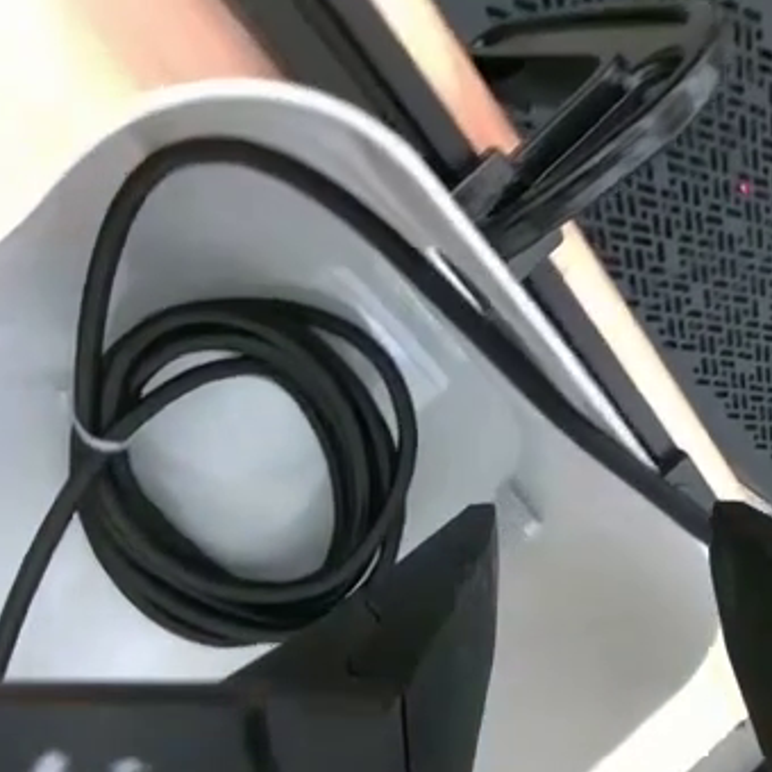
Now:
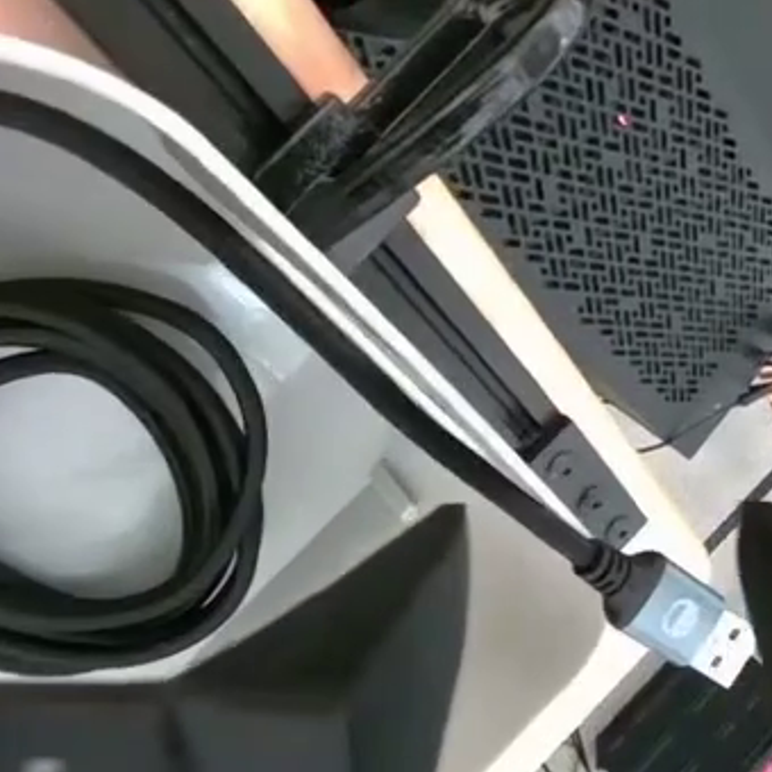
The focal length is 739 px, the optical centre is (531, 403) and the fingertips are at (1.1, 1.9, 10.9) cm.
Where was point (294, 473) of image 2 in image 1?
[433, 484]
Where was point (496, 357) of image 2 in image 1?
[623, 393]
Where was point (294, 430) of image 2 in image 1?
[438, 447]
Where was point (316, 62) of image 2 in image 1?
[481, 123]
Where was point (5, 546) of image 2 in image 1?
[195, 528]
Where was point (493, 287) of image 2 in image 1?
[621, 332]
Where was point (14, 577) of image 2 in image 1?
[198, 555]
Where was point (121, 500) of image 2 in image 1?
[287, 497]
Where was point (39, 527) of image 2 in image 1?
[222, 514]
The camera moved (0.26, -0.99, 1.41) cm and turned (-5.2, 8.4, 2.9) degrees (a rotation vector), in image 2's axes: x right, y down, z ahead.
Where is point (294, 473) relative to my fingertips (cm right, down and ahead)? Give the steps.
Match in image 1: (433, 484)
Lens distortion: small
With the camera's turn undone = (433, 484) rotated by (5.2, -8.4, -2.9) degrees = (323, 426)
Parallax in y = 426 - 473 = -47 px
Pixels from centre = 426 - 403 = 23 px
Depth = (focal length · move down - pixels from centre · move ahead) / parallax = (739 · (-0.99) - 23 · 1.41) / (-47) = (-731.61 - 32.43) / (-47) = -764.04 / (-47) = 16.3 cm
Right of the camera = (x - centre x) · depth / focal length = (294 - 531) · 16.3 / 739 = -5.2 cm
Down from the camera = (y - centre y) · depth / focal length = (473 - 403) · 16.3 / 739 = 1.5 cm
From the fingertips = (right, down, depth) - fingertips = (-5.2, 1.5, 16.3) - (1.1, 1.9, 10.9) = (-6.3, -0.4, 5.4) cm
If I closed now, would that point be between the fingertips? no
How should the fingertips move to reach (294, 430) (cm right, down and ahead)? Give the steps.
Match in image 1: (438, 447)
Lens distortion: small
With the camera's turn undone = (438, 447) rotated by (5.2, -8.4, -2.9) degrees = (326, 388)
Parallax in y = 388 - 430 = -42 px
Pixels from centre = 388 - 403 = -15 px
Depth = (focal length · move down - pixels from centre · move ahead) / parallax = (739 · (-0.99) - (-15) · 1.41) / (-42) = (-731.61 - (-21.15)) / (-42) = -710.46 / (-42) = 16.9 cm
Right of the camera = (x - centre x) · depth / focal length = (294 - 531) · 16.9 / 739 = -5.4 cm
Down from the camera = (y - centre y) · depth / focal length = (430 - 403) · 16.9 / 739 = 0.6 cm
From the fingertips = (right, down, depth) - fingertips = (-5.4, 0.6, 16.9) - (1.1, 1.9, 10.9) = (-6.5, -1.3, 6.0) cm
If I closed now, would that point be between the fingertips? no
